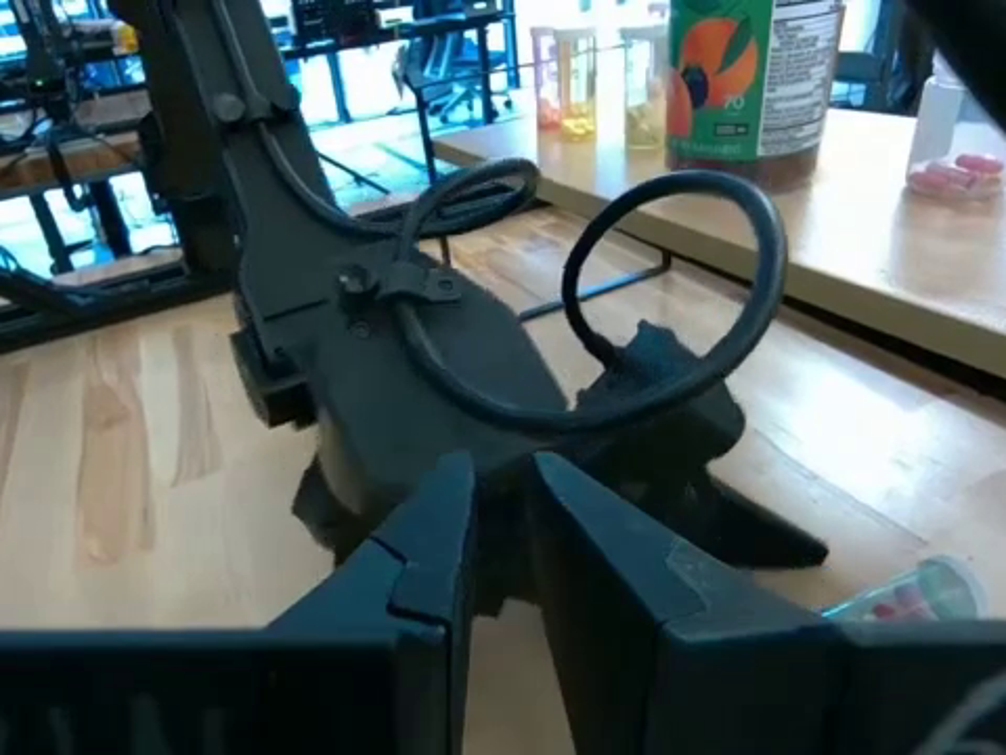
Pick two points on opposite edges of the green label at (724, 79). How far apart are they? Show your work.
Real size ≈ 3.4 cm
Edges: (674, 78), (762, 81)
Size in the image = √((762 - 674)² + (81 - 78)²) = 88 px
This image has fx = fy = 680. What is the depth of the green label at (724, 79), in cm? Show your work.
Distance = focal length · real size / size in the image = 680 · 3.4 / 88 = 26.3 cm
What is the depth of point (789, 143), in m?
0.270
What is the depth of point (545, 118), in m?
0.425
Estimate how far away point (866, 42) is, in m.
2.775
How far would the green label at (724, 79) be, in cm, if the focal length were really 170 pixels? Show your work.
Distance = focal length · real size / size in the image = 170 · 3.4 / 88 = 6.6 cm
